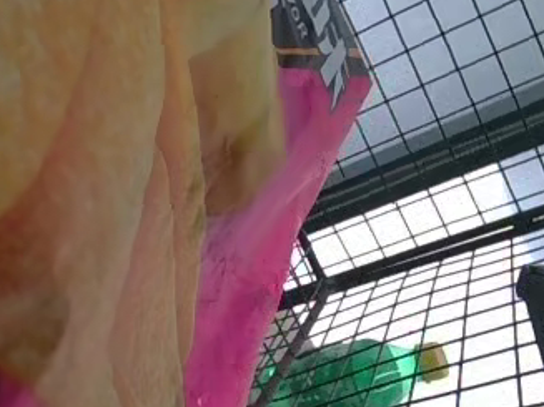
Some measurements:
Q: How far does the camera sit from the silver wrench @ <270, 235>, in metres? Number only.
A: no silver wrench visible
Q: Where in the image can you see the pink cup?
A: no pink cup in view
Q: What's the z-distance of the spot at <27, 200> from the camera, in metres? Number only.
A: 0.055
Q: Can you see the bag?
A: yes
